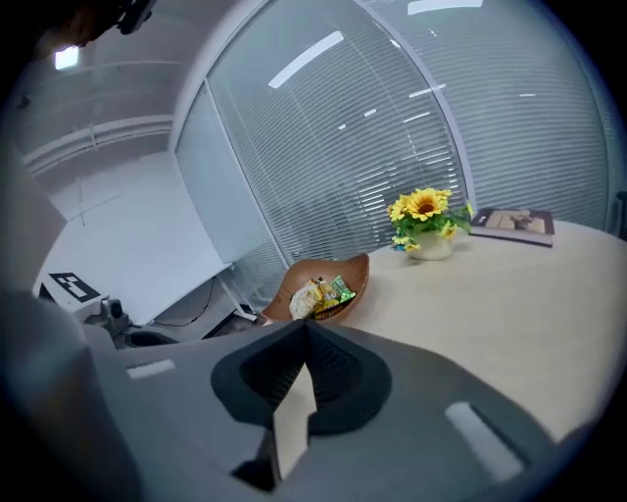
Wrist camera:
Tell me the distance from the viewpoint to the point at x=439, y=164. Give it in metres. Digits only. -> 0.417
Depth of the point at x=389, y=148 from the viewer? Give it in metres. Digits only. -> 0.487
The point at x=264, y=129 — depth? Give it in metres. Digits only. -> 0.691
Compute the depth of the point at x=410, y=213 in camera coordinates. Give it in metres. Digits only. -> 0.286
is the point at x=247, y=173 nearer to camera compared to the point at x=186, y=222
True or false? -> true
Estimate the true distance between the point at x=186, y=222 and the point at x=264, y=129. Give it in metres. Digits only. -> 1.437
